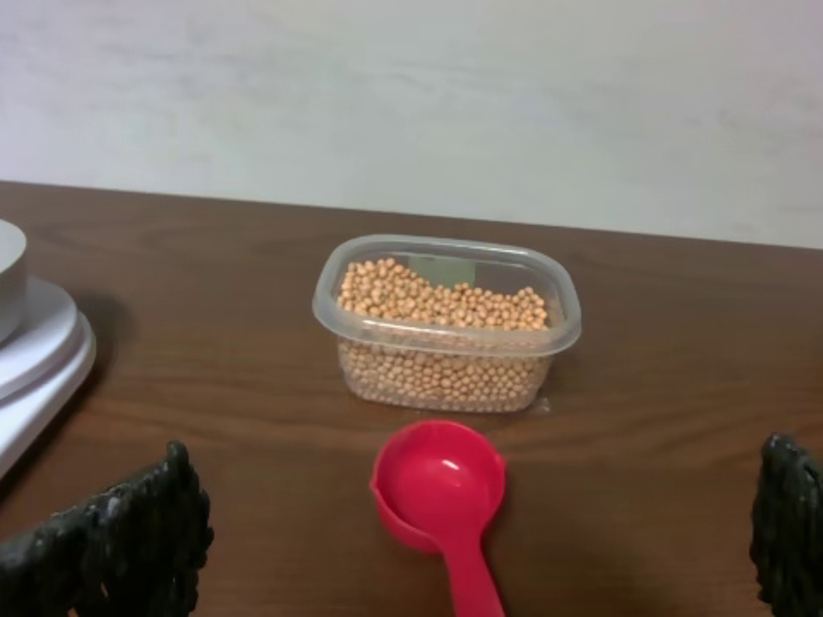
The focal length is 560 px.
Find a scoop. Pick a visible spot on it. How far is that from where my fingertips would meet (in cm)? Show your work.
Where the fingertips would meet: pixel (468, 509), depth ~ 9.5 cm
Scoop: pixel (438, 473), depth ~ 28.9 cm
Forward = object depth - fingertip depth = 28.9 - 9.5 = 19.4 cm
Right of the fingertips ~ -1.6 cm
Down from the fingertips ~ 5.3 cm
Straight-line distance = sqrt(forward**2 + right**2 + down**2) = sqrt(19.4**2 + (-1.6)**2 + 5.3**2) = 20.2 cm
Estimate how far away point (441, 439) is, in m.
0.290
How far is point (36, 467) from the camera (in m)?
0.287
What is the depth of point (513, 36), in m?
0.534
